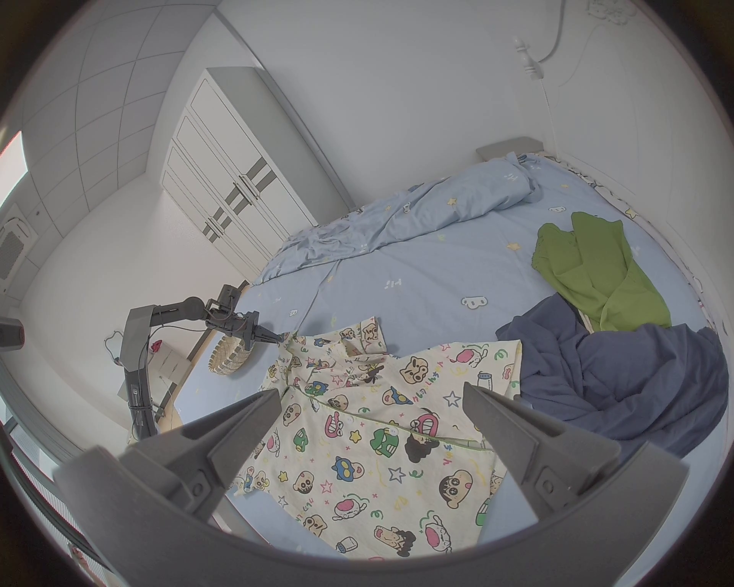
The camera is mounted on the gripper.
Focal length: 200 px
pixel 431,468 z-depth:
8.3 inches.
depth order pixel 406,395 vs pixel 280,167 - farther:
Pixel 280,167.
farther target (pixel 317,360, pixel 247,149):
Pixel 247,149.
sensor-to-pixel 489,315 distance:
13.3 inches.
